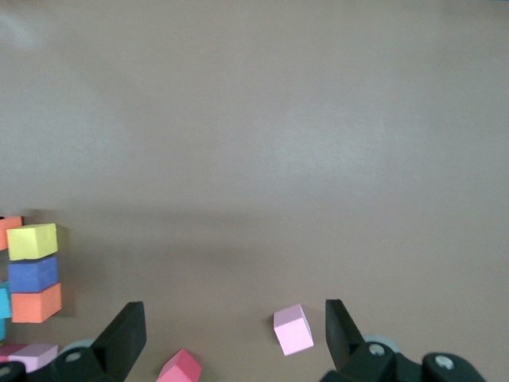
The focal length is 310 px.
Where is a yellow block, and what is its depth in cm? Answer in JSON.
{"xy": [33, 242], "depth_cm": 60.0}
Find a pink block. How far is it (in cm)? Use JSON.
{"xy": [292, 329], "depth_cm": 58.6}
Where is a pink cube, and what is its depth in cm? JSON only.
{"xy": [36, 356], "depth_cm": 62.2}
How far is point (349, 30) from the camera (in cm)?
60.5
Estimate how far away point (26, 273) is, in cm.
60.3
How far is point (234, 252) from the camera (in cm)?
64.3
